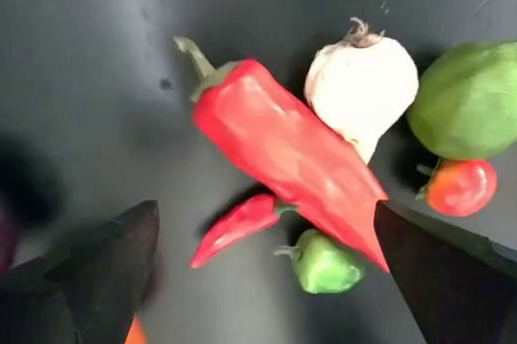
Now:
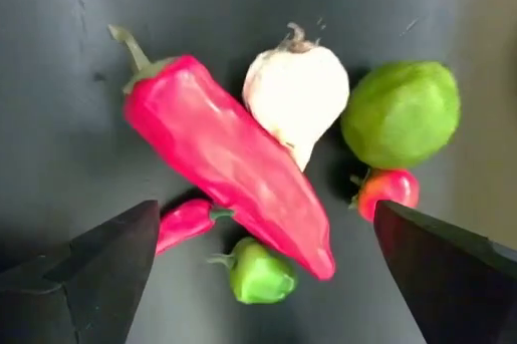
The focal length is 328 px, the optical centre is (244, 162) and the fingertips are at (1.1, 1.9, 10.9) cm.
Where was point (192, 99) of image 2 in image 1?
[256, 103]
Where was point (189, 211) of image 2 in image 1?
[255, 206]
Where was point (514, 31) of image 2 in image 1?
out of view
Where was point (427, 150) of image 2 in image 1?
[508, 139]
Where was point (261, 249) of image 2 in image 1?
[326, 241]
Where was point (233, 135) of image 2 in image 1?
[297, 136]
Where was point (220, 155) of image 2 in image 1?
[285, 155]
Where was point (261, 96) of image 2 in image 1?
[324, 95]
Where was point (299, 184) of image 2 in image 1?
[364, 178]
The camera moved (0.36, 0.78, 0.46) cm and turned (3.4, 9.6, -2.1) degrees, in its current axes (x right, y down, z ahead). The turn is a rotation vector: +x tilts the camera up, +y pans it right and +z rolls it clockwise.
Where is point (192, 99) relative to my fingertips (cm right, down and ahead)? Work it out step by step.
Same point in image 1: (256, 103)
Lens distortion: small
With the camera's turn undone = (256, 103) rotated by (-3.4, -9.6, 2.1) degrees = (203, 122)
Disparity in y = 122 - 99 = 23 px
Pixels from centre = 122 - 162 = -40 px
Depth = (focal length × move down - pixels from centre × move ahead) / disparity = (328 × 0.78 - (-40) × 0.46) / 23 = (255.84 - (-18.4)) / 23 = 274.24 / 23 = 11.9 cm
Right of the camera = (x - centre x) × depth / focal length = (192 - 244) × 11.9 / 328 = -1.9 cm
Down from the camera = (y - centre y) × depth / focal length = (99 - 162) × 11.9 / 328 = -2.3 cm
From the fingertips = (right, down, depth) - fingertips = (-1.9, -2.3, 11.9) - (1.1, 1.9, 10.9) = (-3.0, -4.2, 1.0) cm
Would the fingertips close on that exact spot? no
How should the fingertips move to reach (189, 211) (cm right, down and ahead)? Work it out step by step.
Same point in image 1: (255, 206)
Lens distortion: small
With the camera's turn undone = (255, 206) rotated by (-3.4, -9.6, 2.1) degrees = (198, 226)
Disparity in y = 226 - 211 = 15 px
Pixels from centre = 226 - 162 = 64 px
Depth = (focal length × move down - pixels from centre × move ahead) / disparity = (328 × 0.78 - 64 × 0.46) / 15 = (255.84 - 29.44) / 15 = 226.4 / 15 = 15.1 cm
Right of the camera = (x - centre x) × depth / focal length = (189 - 244) × 15.1 / 328 = -2.5 cm
Down from the camera = (y - centre y) × depth / focal length = (211 - 162) × 15.1 / 328 = 2.3 cm
From the fingertips = (right, down, depth) - fingertips = (-2.5, 2.3, 15.1) - (1.1, 1.9, 10.9) = (-3.6, 0.4, 4.2) cm
Would the fingertips close on that exact spot? no
